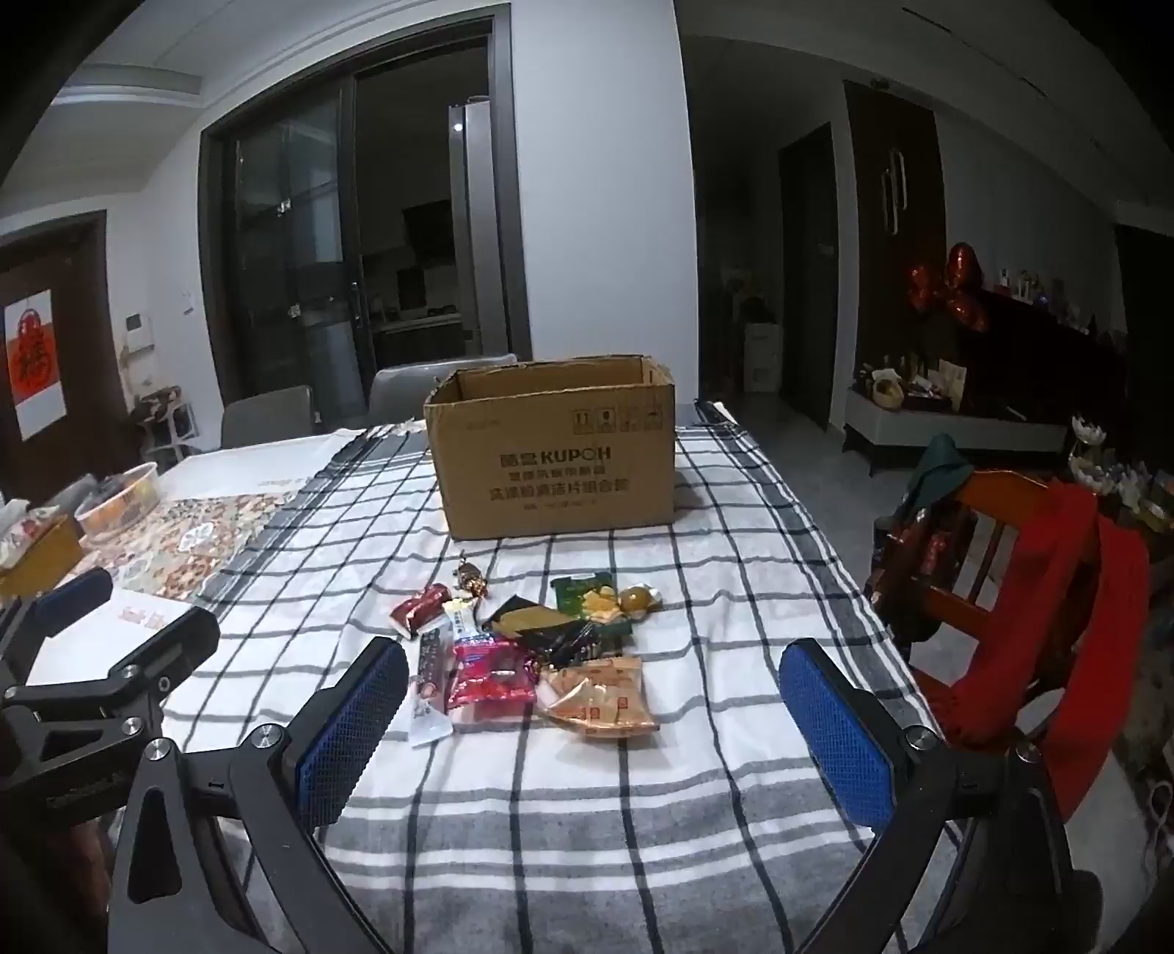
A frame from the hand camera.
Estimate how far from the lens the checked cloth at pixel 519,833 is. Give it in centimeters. 19.8 centimeters
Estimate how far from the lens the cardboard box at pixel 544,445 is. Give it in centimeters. 41.4 centimeters
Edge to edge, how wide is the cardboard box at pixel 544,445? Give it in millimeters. 231 millimeters
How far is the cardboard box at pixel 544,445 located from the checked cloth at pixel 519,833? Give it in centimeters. 31.9 centimeters
